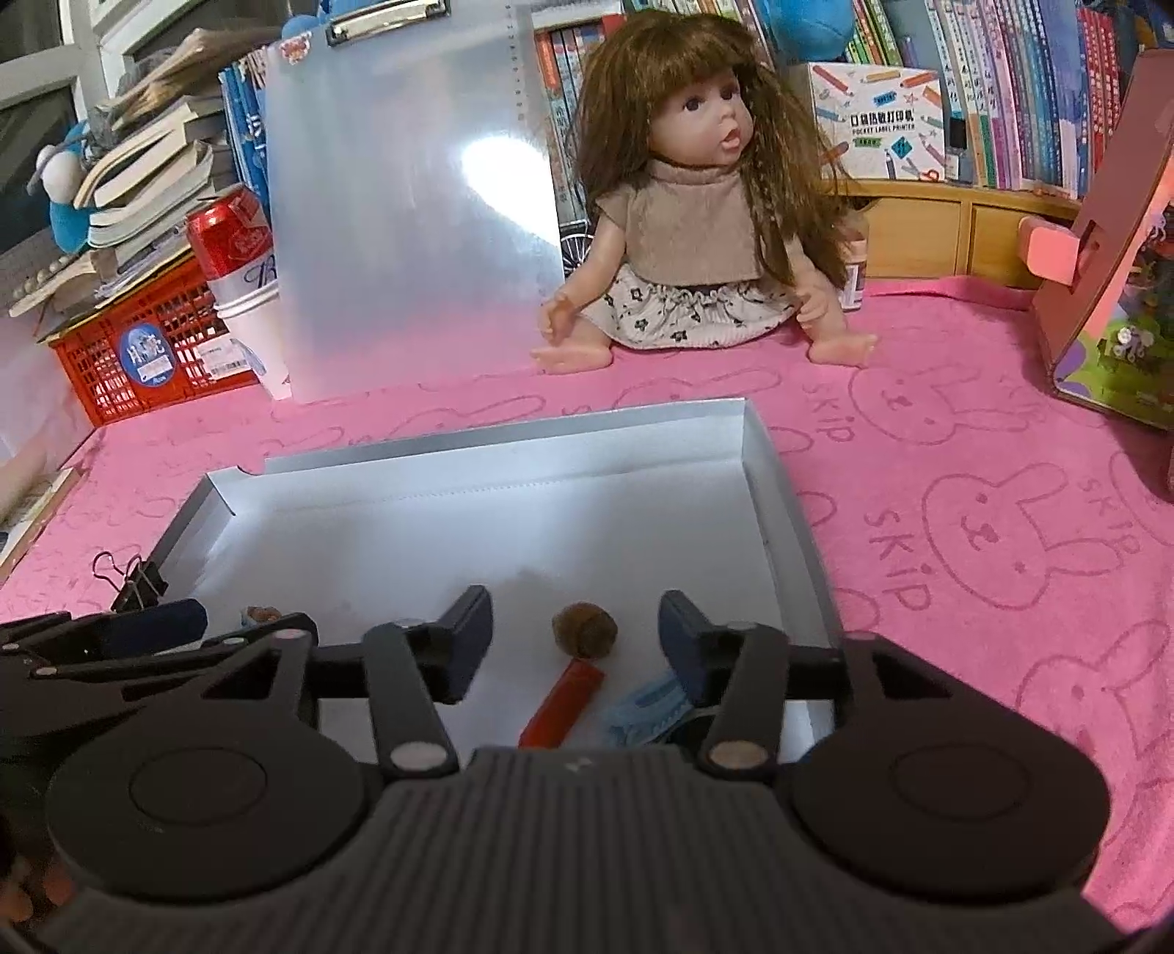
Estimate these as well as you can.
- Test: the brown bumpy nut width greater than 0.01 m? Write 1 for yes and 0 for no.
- 1
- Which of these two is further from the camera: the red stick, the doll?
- The doll.
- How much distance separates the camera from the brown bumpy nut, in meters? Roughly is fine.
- 0.17 m.
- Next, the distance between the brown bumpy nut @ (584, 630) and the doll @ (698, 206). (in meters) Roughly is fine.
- 0.26 m.
